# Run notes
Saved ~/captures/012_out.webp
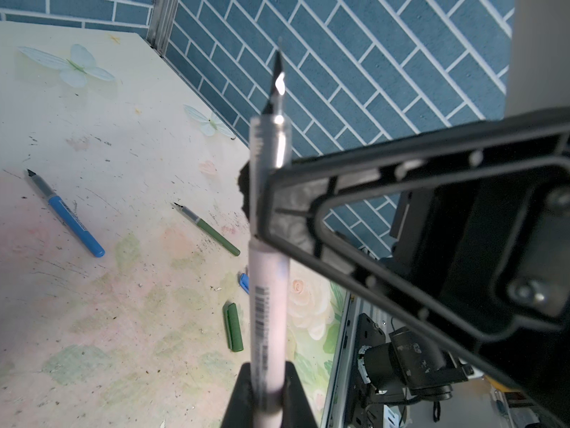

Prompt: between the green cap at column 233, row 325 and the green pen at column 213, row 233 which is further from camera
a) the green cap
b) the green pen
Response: b)

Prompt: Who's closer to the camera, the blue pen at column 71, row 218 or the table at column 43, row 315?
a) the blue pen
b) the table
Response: b)

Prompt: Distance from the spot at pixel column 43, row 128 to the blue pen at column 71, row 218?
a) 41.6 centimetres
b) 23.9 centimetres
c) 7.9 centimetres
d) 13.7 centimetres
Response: d)

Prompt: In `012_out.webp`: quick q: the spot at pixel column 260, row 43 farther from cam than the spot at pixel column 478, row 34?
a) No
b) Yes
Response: b)

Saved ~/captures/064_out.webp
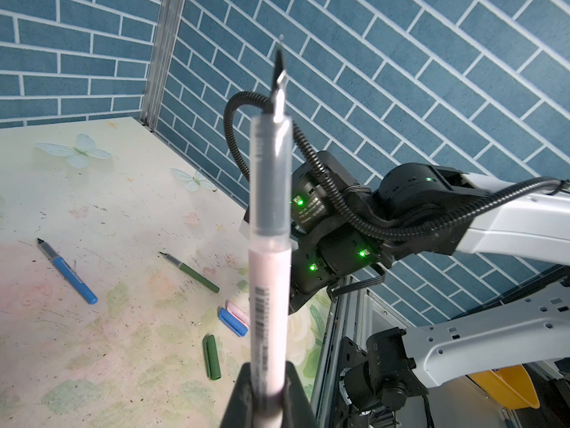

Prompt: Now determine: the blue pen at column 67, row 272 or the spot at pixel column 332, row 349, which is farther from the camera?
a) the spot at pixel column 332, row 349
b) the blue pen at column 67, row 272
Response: a)

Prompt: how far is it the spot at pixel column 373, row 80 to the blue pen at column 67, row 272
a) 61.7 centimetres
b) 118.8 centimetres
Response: a)

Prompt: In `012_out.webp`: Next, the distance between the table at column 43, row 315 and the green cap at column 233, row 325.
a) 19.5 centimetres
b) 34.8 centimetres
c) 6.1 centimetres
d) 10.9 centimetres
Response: a)

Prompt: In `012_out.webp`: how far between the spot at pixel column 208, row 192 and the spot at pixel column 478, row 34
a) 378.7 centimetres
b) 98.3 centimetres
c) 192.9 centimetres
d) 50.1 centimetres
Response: d)

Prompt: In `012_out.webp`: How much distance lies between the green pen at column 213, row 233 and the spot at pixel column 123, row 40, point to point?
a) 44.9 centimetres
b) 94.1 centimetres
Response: a)

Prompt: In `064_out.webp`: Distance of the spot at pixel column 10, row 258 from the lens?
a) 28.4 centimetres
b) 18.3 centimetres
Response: a)

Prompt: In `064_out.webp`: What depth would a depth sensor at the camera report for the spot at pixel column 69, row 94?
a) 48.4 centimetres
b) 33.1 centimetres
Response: a)

